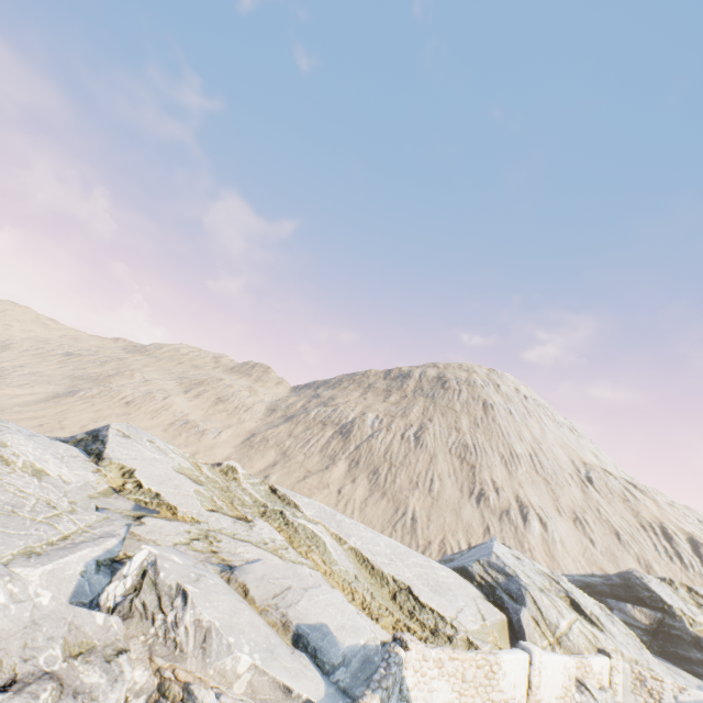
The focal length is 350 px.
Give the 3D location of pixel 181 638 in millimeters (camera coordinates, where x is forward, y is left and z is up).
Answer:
(6660, 3216, -5443)

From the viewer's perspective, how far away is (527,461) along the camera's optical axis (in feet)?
203

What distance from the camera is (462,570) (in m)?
21.2

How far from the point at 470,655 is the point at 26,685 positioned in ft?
38.9

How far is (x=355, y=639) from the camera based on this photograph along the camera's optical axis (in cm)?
945

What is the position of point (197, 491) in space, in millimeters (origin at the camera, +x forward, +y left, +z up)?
(14367, 6308, -5724)

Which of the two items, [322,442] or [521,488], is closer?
[521,488]

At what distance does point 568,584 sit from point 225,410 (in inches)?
2780

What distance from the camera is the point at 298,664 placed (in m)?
7.91

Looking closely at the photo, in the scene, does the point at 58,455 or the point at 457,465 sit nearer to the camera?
the point at 58,455

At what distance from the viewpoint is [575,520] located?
5066 centimetres

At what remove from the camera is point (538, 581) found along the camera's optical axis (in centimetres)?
2083

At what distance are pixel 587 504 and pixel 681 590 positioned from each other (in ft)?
96.8

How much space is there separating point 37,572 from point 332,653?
23.0 feet

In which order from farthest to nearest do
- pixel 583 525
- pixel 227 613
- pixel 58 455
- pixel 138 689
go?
pixel 583 525 > pixel 58 455 > pixel 227 613 > pixel 138 689

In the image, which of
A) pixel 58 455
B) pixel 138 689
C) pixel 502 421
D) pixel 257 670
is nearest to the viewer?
pixel 138 689

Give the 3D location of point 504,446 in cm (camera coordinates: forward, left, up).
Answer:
(6444, -2809, -1742)

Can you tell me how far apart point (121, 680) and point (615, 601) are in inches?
1355

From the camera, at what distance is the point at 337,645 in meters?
9.11

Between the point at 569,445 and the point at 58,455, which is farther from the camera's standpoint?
the point at 569,445

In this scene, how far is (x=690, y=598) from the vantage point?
27.3m

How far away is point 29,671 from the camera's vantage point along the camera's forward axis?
16.0ft

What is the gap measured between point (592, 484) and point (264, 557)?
221 feet
